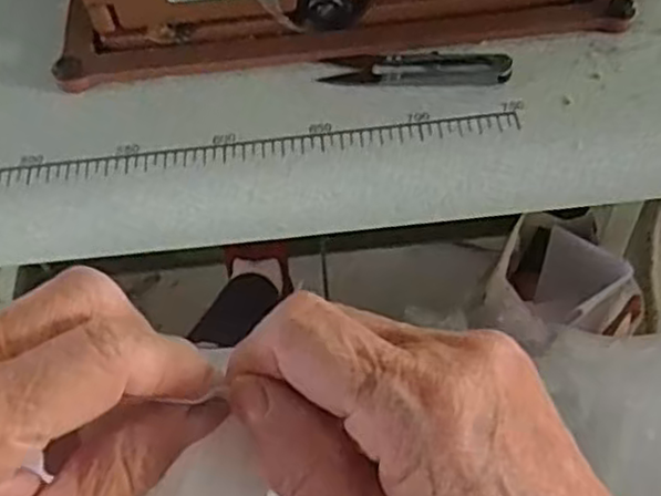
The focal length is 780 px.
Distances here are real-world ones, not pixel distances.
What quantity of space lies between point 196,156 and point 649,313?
0.846 metres

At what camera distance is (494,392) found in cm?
18.0

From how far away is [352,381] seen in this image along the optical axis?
0.177 metres

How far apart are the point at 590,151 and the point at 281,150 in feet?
0.517

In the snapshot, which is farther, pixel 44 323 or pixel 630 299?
pixel 630 299

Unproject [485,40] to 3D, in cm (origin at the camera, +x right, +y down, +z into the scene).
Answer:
(8.7, -11.7, 43.8)

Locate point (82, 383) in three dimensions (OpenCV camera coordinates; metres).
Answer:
(-0.057, 0.031, 0.179)

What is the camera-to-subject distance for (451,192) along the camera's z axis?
15.78 inches

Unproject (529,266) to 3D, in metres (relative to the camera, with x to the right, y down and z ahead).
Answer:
(0.253, 0.023, 0.990)

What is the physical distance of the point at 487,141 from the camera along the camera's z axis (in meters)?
0.398

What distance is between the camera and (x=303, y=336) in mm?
184

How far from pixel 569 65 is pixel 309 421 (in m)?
0.303

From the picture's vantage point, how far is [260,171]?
0.398 m

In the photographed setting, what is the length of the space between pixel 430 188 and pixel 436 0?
0.391ft

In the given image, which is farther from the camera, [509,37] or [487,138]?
[509,37]

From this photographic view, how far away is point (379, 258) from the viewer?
45.56 inches

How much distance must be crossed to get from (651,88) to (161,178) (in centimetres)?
26.1

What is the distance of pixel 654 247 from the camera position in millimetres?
1185

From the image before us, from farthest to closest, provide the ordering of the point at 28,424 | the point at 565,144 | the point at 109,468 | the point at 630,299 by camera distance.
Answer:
1. the point at 630,299
2. the point at 565,144
3. the point at 109,468
4. the point at 28,424

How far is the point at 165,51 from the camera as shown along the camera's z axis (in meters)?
0.446

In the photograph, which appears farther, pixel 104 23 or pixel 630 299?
pixel 630 299

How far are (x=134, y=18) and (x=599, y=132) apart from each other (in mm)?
258

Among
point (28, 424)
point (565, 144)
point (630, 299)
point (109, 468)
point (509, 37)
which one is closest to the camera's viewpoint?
point (28, 424)
